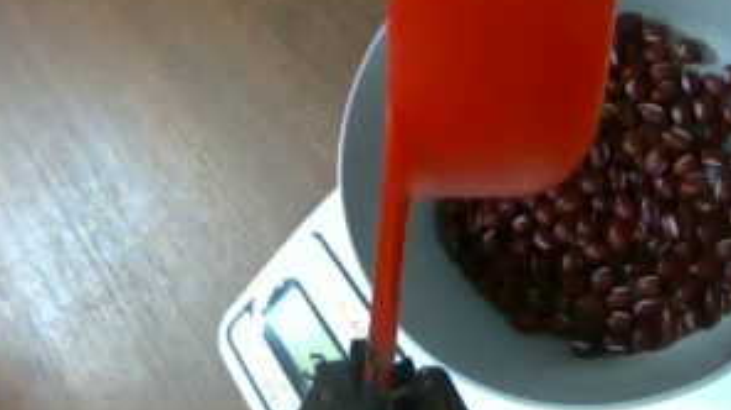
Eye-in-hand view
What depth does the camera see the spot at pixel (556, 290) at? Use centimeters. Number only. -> 21.4
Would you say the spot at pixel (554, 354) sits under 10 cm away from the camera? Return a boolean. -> False
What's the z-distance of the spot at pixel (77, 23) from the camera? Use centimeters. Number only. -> 41.4
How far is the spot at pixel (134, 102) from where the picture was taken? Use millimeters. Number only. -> 379
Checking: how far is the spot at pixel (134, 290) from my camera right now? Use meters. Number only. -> 0.354
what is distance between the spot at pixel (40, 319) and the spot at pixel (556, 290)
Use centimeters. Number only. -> 25.9
